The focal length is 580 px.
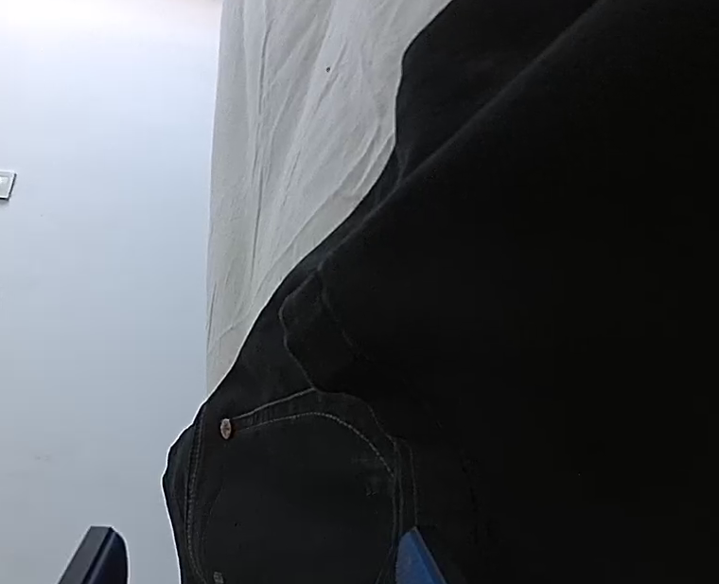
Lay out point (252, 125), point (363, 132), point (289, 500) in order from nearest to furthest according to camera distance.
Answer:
1. point (289, 500)
2. point (363, 132)
3. point (252, 125)

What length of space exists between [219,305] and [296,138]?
153mm

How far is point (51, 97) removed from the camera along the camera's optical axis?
4.756ft

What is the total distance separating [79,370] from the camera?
1.155 metres

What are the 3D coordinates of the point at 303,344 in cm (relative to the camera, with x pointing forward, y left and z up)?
(16.2, 1.6, -1.5)

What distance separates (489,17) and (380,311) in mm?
77

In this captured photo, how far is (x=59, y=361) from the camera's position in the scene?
114.2cm

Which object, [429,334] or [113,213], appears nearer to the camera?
[429,334]

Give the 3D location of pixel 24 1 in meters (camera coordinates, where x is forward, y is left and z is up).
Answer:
(1.589, 1.081, 1.066)

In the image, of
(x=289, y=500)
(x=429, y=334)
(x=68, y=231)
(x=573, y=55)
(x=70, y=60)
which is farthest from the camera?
(x=70, y=60)

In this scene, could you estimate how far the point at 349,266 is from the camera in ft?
0.483

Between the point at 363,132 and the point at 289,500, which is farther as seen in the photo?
the point at 363,132

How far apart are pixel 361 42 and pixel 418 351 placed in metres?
0.183

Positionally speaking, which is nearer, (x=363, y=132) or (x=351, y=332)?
(x=351, y=332)

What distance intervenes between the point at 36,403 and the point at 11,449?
11.4 cm

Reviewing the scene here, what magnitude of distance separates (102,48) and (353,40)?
169.9cm

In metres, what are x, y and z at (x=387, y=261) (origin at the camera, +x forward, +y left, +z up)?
(0.137, -0.007, 0.007)

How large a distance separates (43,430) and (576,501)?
3.950ft

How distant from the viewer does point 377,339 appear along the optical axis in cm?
14.3

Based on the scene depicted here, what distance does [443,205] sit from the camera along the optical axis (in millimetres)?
122

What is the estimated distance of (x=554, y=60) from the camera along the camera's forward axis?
9.8cm

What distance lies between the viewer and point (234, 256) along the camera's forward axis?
0.399 meters

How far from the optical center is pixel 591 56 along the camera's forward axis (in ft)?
0.301
